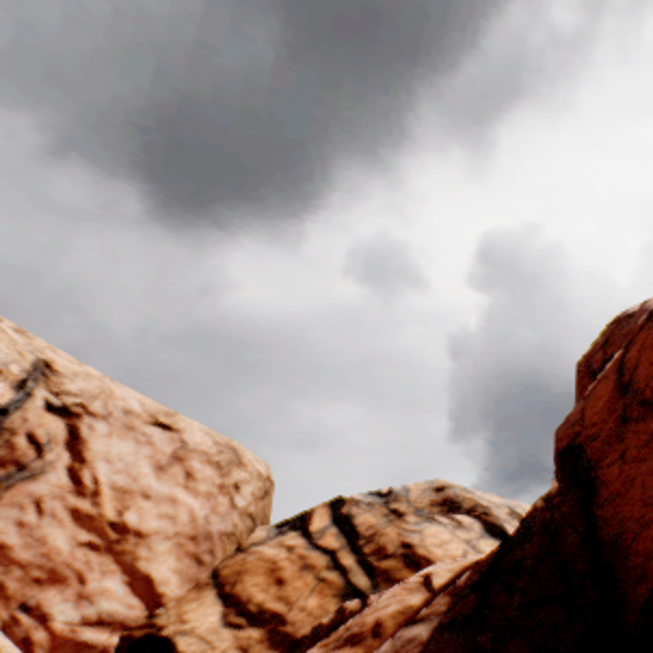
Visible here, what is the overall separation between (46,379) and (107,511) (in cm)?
768

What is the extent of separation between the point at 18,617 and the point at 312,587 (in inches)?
517

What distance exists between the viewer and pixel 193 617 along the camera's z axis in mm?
33982

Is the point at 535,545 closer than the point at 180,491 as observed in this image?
Yes

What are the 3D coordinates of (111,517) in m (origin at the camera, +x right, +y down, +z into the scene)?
(-10.58, 9.74, 36.06)

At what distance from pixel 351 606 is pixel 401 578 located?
17856 millimetres

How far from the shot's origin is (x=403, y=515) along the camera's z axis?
127ft

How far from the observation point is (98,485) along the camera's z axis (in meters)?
36.5

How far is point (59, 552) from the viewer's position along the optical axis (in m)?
34.2

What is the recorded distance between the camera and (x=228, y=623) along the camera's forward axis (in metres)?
33.5

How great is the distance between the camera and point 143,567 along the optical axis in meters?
35.6

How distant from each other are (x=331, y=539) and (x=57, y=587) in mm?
13561

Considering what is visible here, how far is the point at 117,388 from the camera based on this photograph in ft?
135

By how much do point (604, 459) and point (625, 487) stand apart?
37.2 inches

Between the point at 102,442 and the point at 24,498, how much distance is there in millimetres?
4637

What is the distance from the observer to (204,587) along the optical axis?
118 ft

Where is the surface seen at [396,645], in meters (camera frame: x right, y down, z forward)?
(1.17, 5.14, 10.88)

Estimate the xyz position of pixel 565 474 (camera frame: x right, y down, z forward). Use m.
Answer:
(4.92, 3.06, 13.56)

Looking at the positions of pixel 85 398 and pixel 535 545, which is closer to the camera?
pixel 535 545

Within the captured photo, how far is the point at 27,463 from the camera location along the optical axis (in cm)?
3550
